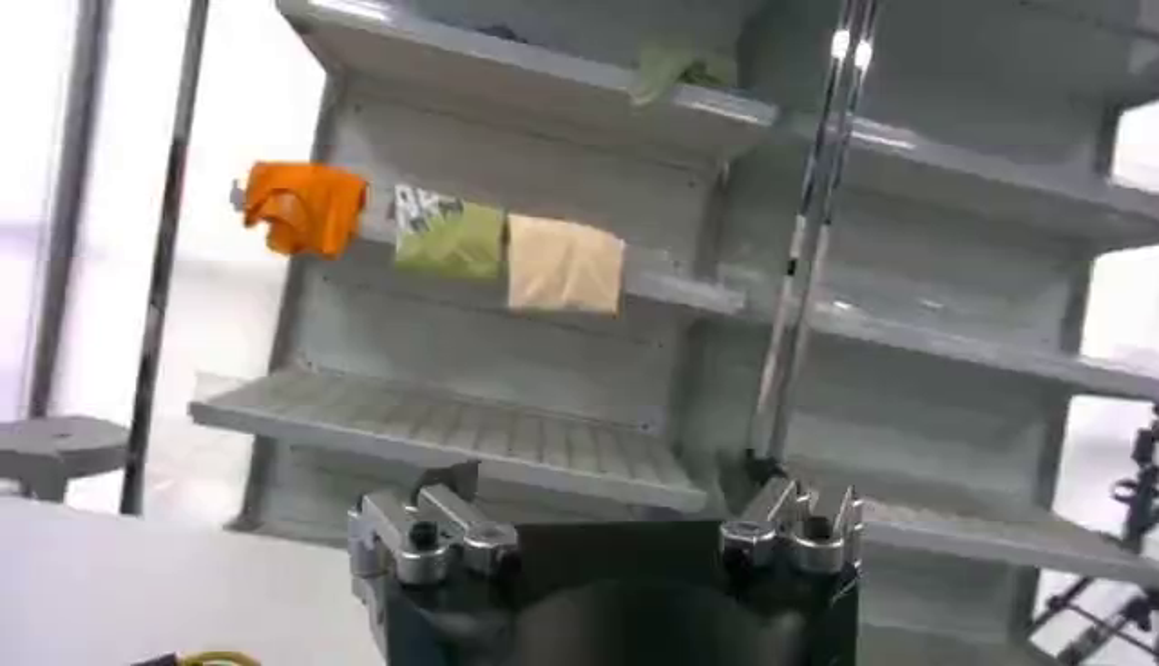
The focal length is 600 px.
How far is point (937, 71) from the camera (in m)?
1.24
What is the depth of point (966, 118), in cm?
129.9
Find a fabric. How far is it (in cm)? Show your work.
Pixel: (565, 257)
Endpoints: (510, 262), (622, 265)
Apparent size = √((622 − 510)² + (265 − 262)²) = 112 px
True size ≈ 19.0 cm
Depth = focal length × true size / apparent size = 600 × 19.0 / 112 = 101.8 cm
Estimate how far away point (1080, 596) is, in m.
1.51
